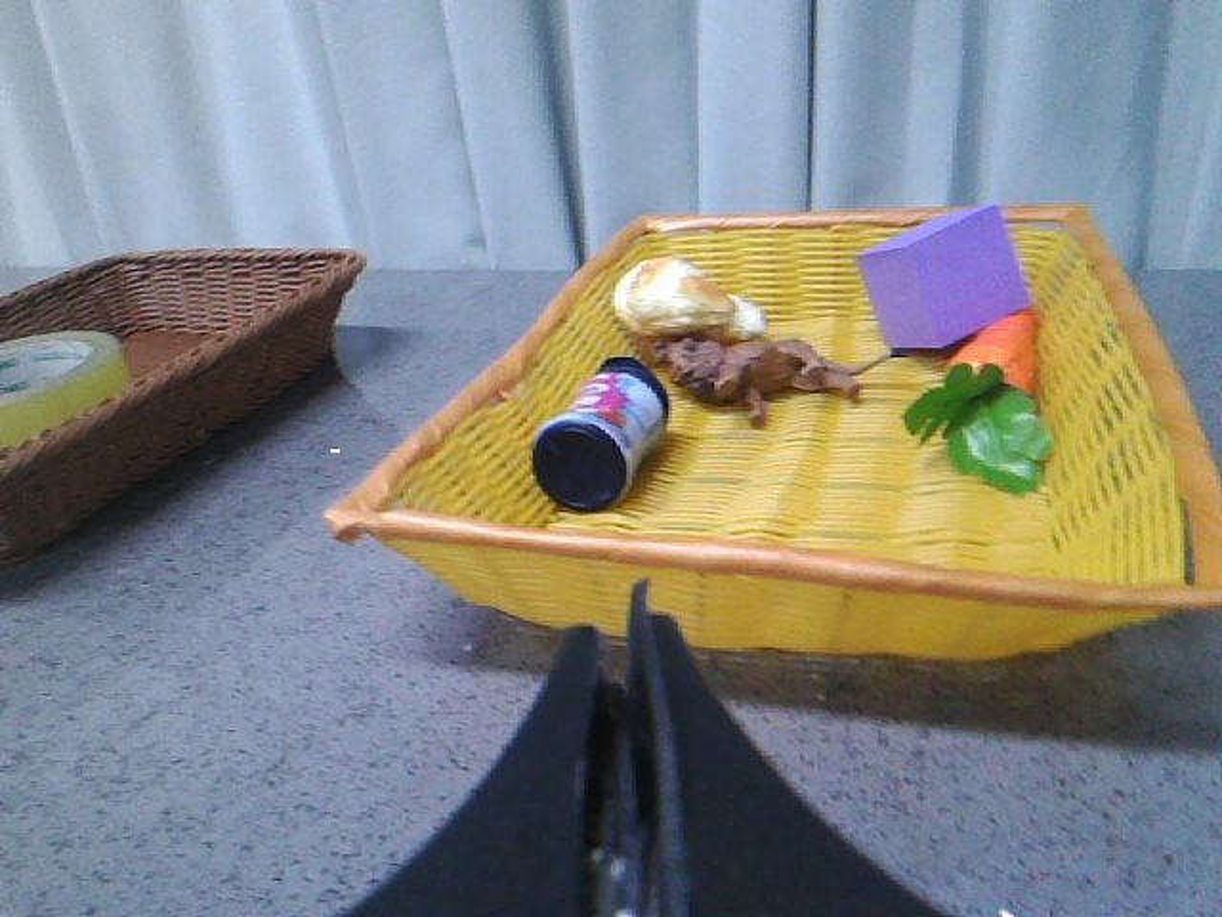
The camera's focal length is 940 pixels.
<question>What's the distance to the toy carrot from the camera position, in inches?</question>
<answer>17.3 inches</answer>
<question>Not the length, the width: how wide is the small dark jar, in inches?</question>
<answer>1.7 inches</answer>
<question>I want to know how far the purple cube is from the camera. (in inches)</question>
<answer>19.9 inches</answer>
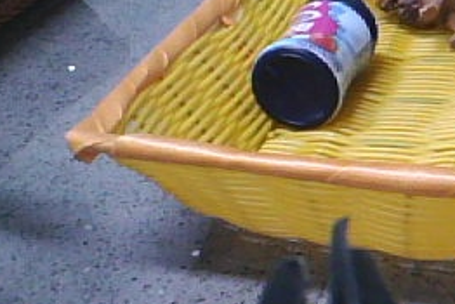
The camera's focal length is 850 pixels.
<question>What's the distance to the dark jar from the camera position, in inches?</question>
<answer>16.4 inches</answer>
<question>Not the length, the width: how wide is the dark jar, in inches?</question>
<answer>1.7 inches</answer>
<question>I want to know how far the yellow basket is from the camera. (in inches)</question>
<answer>11.4 inches</answer>
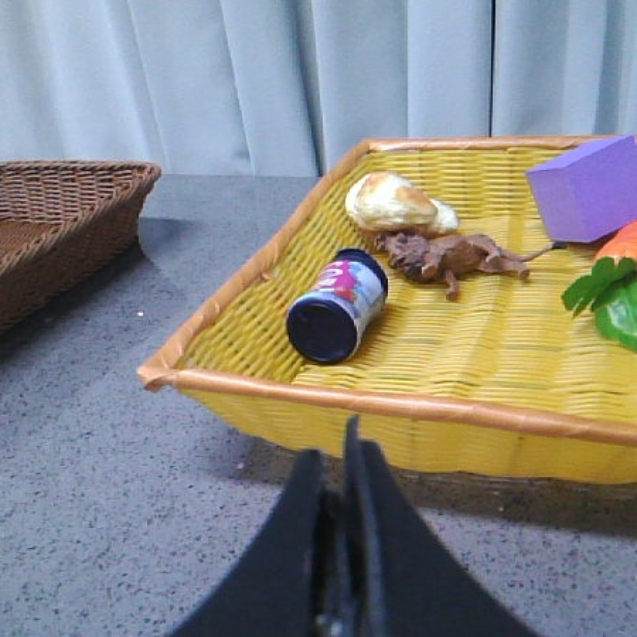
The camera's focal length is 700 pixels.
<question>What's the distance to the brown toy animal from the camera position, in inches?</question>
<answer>20.2 inches</answer>
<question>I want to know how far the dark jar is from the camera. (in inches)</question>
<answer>16.4 inches</answer>
